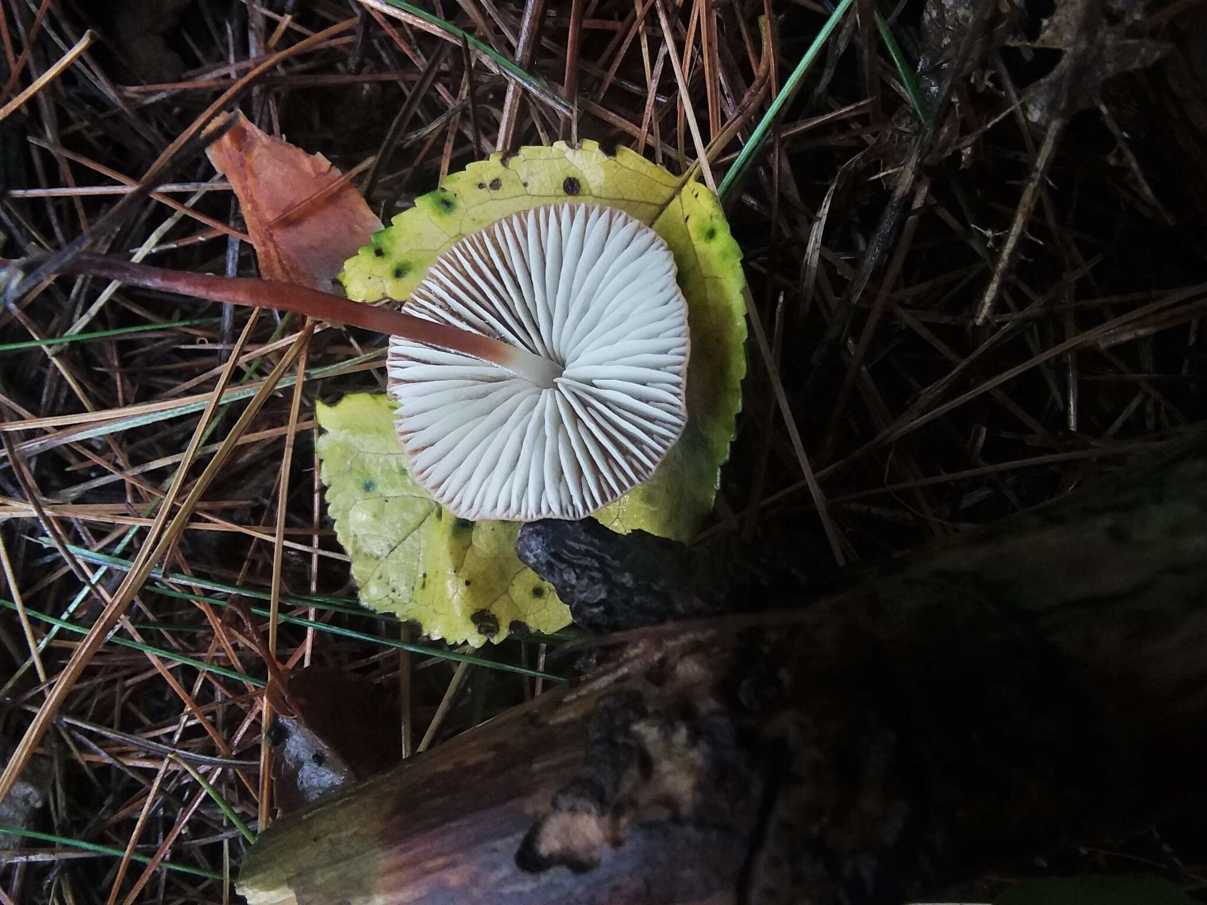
Prompt: Is the green grass blade near (299,620) less than 8 centimeters out from the lens? Yes or no?
Response: No.

Prompt: How far into the scene is the mushroom near (513,359), counting from the camera? No need to be exact.
Response: Roughly 11 centimeters.

Prompt: What's the camera depth reading for the reddish brown leaf near (293,205)? No need to be exact.
Response: About 13 centimeters.

